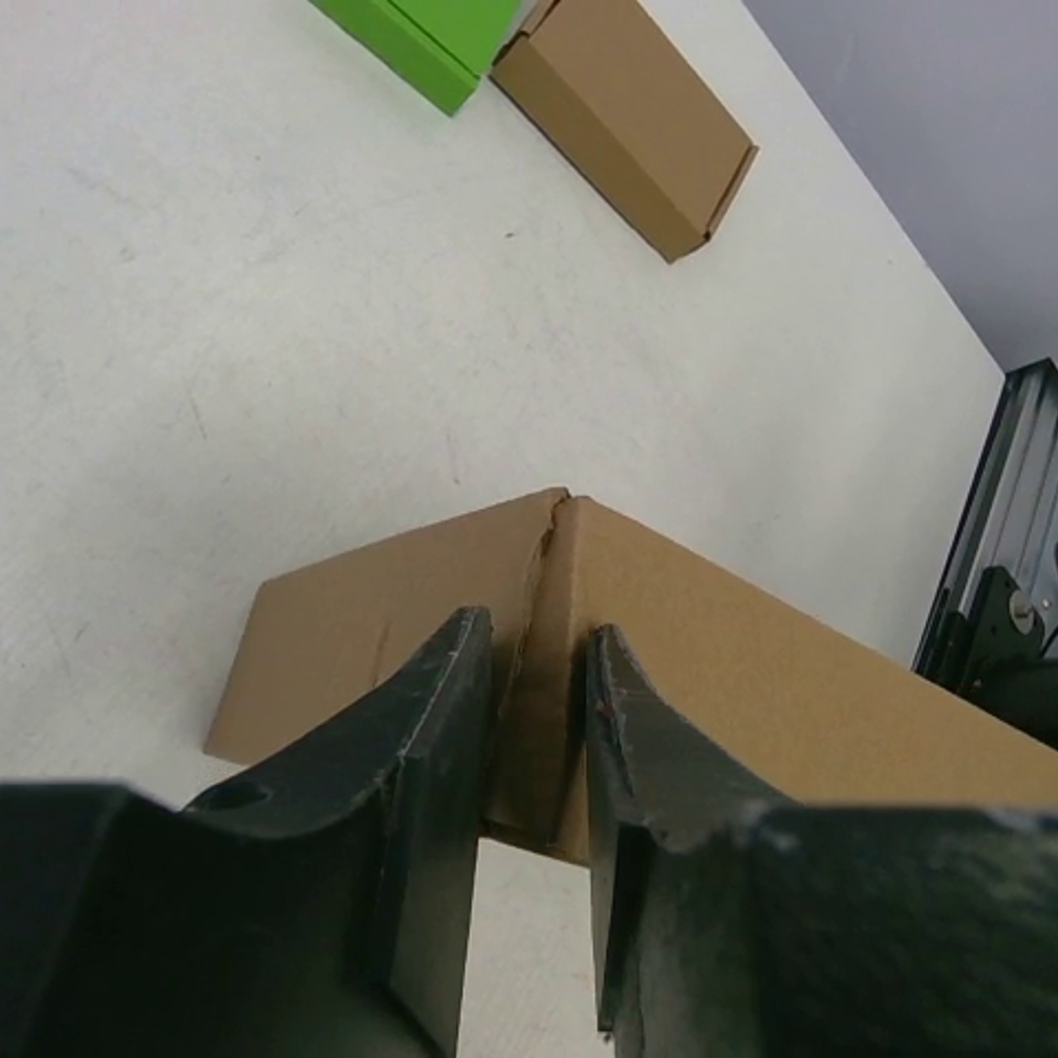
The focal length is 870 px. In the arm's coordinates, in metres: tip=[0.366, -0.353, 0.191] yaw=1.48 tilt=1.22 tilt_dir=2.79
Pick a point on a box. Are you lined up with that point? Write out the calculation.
Box: pixel (591, 67)
Spot straight below the gripper: (534, 638)
Offset right in the picture ~ 0.118 m
Offset up in the picture ~ 0.294 m
Picture right, in the arm's axes = (cos(yaw), sin(yaw)) = (cos(1.48), sin(1.48)) = (0.091, 0.996)
Picture up, in the arm's axes = (-sin(yaw), cos(yaw)) = (-0.996, 0.091)
Move = offset right * picture right + offset up * picture up = 0.118 * (0.091, 0.996) + 0.294 * (-0.996, 0.091) = (-0.282, 0.144) m
Goal = tip + move = (0.366, -0.353) + (-0.282, 0.144) = (0.084, -0.209) m
Length of the move = sqrt((-0.282)**2 + 0.144**2) = 0.317 m
Lined up (within 0.02 m)? 0.317 >= 0.02, so no
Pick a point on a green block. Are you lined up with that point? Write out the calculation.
Green block: pixel (439, 45)
Spot straight below the gripper: (534, 638)
Offset right in the picture ~ 0.042 m, after correcting for the viewing angle (in raw pixels, the point is left of the landing spot)
Offset up in the picture ~ 0.266 m
Picture right, in the arm's axes = (cos(yaw), sin(yaw)) = (cos(1.48), sin(1.48)) = (0.091, 0.996)
Picture up, in the arm's axes = (-sin(yaw), cos(yaw)) = (-0.996, 0.091)
Move = offset right * picture right + offset up * picture up = 0.042 * (0.091, 0.996) + 0.266 * (-0.996, 0.091) = (-0.261, 0.066) m
Goal = tip + move = (0.366, -0.353) + (-0.261, 0.066) = (0.105, -0.287) m
Length of the move = sqrt((-0.261)**2 + 0.066**2) = 0.269 m
Lined up (within 0.02 m)? 0.269 >= 0.02, so no
